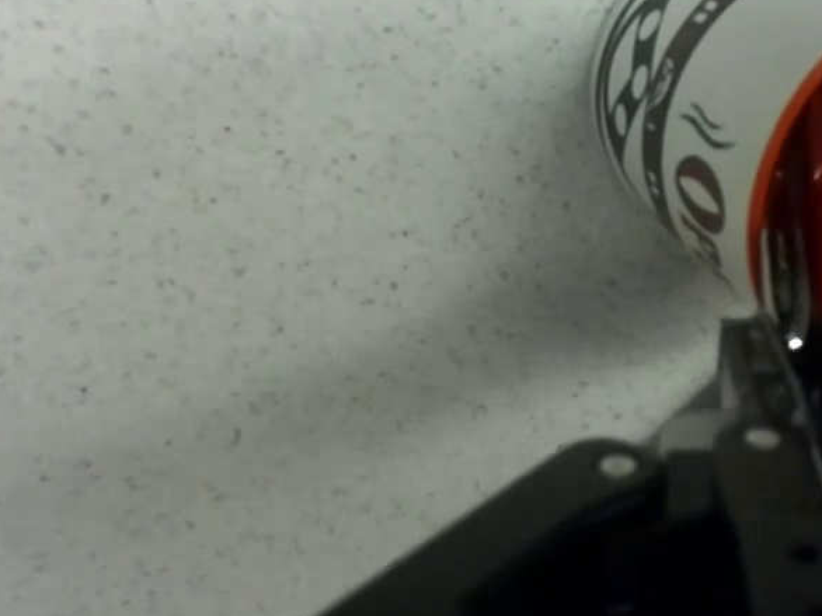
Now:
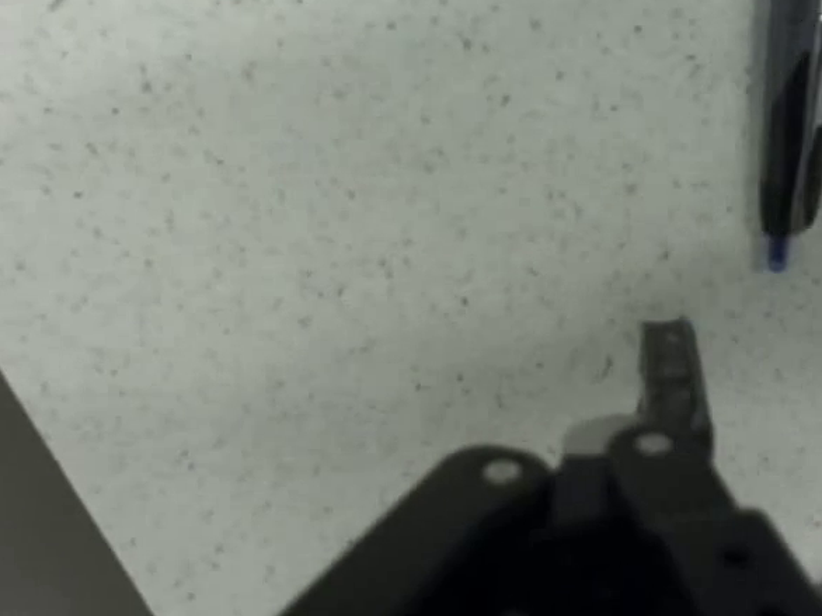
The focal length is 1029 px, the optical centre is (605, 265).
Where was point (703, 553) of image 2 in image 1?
on the gripper
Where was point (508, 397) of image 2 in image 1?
[139, 475]
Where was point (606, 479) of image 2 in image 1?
on the gripper
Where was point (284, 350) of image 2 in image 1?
out of view
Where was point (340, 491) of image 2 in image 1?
out of view
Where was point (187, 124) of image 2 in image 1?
out of view
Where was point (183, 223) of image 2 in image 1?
out of view
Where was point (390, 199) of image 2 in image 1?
out of view
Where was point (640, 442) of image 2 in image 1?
on the gripper
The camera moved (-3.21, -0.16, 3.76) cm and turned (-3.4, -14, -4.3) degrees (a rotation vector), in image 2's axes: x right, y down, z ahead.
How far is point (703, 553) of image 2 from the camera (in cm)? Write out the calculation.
In image 1: it moves with the camera, so can't triangulate
Estimated depth ≈ 9.8 cm
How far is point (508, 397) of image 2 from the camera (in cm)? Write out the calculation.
In image 1: (139, 475)
Lens distortion: small
Without the rotation = (139, 475) rotated by (3.4, 14, 4.3) degrees = (409, 375)
Disparity in x = 409 - 508 = -99 px
Pixels from centre = 409 - 605 = -196 px
Depth = (focal length · move right - pixels from centre · move ahead) / disparity = (1029 · (-3.21) - (-196) · 3.76) / (-99) = (-3303.09 - (-736.96)) / (-99) = -2566.13 / (-99) = 25.9 cm
